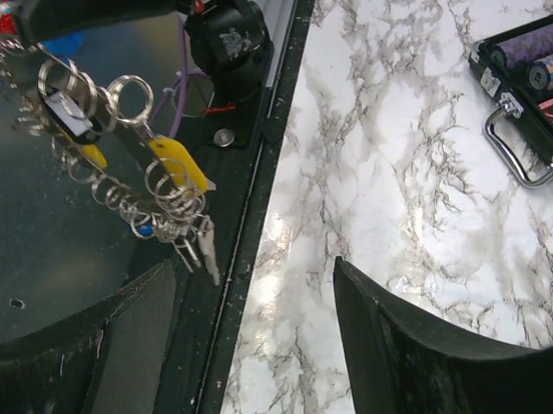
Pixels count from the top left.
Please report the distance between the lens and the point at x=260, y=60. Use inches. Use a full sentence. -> The z-distance from the camera to the point at x=260, y=60 is 22.7in.
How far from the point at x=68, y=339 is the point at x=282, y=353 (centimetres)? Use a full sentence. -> The estimated distance from the point at x=68, y=339 to the point at x=282, y=353 is 34.4cm.
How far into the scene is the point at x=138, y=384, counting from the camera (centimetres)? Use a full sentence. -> Along the camera's viewing axis, the point at x=138, y=384 is 10.6cm out.
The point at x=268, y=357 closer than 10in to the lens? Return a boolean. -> false
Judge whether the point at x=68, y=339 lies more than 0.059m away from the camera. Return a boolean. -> true
